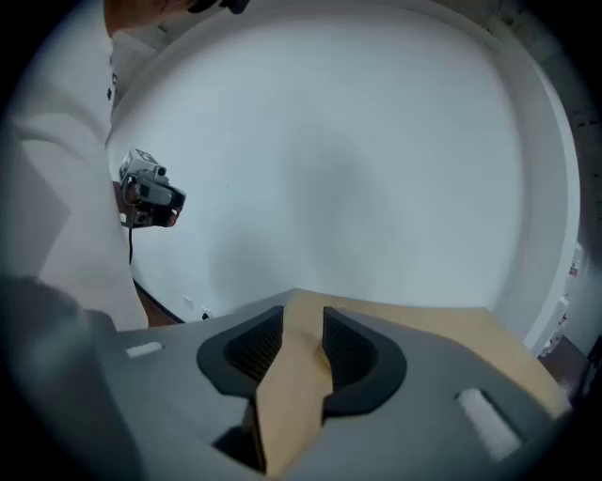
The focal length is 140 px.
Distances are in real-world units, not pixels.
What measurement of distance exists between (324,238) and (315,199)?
13.8cm

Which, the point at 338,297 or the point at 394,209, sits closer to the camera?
the point at 394,209

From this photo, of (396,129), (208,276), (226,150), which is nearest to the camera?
(396,129)

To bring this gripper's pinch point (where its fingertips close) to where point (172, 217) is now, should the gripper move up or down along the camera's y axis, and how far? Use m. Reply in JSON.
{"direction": "up", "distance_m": 0.099}

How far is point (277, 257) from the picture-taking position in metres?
0.56

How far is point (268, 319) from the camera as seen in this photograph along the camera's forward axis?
8.6 cm

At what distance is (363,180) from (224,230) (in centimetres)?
60.0

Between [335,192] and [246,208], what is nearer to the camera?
[335,192]

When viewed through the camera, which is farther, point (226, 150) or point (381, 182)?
point (226, 150)

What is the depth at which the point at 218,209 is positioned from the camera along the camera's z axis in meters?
0.58

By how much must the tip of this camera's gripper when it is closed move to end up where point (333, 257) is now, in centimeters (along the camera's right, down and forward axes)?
(11.8, 1.9, 39.2)

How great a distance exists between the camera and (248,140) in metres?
0.49

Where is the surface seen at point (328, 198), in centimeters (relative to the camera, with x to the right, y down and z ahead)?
(8.9, -13.3, 46.6)

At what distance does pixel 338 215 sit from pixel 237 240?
43.3cm

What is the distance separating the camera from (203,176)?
56.5cm

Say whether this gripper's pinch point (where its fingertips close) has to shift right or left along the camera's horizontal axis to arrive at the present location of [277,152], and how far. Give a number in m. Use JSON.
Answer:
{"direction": "left", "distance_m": 0.083}

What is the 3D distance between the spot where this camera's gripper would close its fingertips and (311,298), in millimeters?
456

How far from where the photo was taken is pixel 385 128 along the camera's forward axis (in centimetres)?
37.2

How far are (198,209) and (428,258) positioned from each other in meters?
1.01

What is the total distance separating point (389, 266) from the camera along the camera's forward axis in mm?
448

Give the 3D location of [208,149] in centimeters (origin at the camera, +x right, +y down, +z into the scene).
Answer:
(-44.0, -41.4, 53.1)

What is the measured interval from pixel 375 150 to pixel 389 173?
0.09 meters

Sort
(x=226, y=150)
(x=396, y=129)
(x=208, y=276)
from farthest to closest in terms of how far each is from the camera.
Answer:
(x=208, y=276) → (x=226, y=150) → (x=396, y=129)

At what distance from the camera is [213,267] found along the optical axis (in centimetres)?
66.6

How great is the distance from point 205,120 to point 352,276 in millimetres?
984

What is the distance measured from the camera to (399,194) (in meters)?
0.40

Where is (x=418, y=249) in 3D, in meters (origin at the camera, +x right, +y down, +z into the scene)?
(0.400, 0.040, 0.411)
